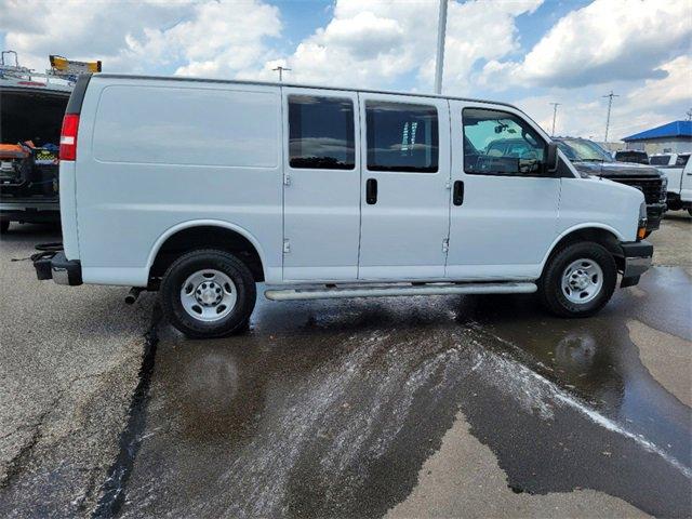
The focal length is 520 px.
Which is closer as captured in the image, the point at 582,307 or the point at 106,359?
the point at 106,359

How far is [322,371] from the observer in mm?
4168

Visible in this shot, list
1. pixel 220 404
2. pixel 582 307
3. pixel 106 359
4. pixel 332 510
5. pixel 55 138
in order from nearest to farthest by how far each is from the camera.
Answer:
pixel 332 510 < pixel 220 404 < pixel 106 359 < pixel 582 307 < pixel 55 138

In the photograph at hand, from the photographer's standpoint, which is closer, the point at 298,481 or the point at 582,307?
the point at 298,481

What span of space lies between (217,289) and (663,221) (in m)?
14.5

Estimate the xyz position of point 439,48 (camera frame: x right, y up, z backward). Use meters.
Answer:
(2.16, 4.87, -11.91)

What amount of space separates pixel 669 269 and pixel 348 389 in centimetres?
691

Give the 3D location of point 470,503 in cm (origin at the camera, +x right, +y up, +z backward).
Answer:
(64, -125, -264)

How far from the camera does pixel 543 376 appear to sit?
4.14m

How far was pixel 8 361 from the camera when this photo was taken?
13.5 ft

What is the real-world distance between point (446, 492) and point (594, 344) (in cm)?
287

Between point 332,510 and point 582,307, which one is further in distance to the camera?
point 582,307

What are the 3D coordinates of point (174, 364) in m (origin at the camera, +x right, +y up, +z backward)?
(-1.40, -0.86, -4.22)

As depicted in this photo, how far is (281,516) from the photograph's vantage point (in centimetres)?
253

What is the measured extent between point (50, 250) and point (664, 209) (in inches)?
412

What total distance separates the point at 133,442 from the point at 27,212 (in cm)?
686

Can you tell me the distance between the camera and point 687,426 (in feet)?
11.3

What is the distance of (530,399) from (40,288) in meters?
5.64

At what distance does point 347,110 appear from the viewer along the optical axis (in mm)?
4684

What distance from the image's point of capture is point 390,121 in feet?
15.7

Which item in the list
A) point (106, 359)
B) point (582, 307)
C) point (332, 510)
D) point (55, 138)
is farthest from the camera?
point (55, 138)

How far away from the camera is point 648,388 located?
398 cm

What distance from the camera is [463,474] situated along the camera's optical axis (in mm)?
2875
